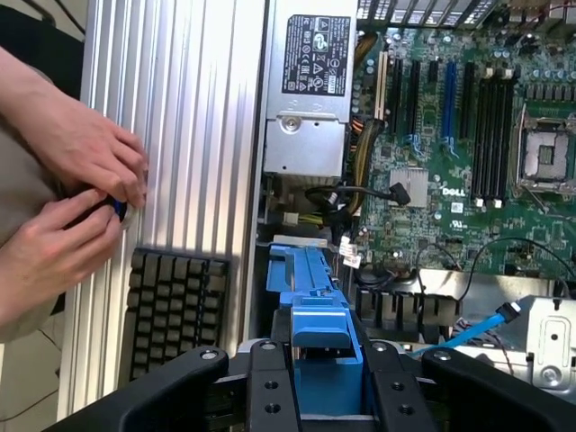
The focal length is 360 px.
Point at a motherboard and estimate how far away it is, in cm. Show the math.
Position in the image: (477, 141)
Edges: (463, 32), (463, 268)
Size in the image = 268 − 32 = 236 px
Physical size ≈ 28.1 cm
Distance from the camera = focal length × physical size ÷ size in the image = 360 × 28.1 ÷ 236 = 42.9 cm
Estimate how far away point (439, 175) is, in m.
0.420
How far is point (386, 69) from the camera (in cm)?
41.4
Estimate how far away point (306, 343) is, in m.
0.107
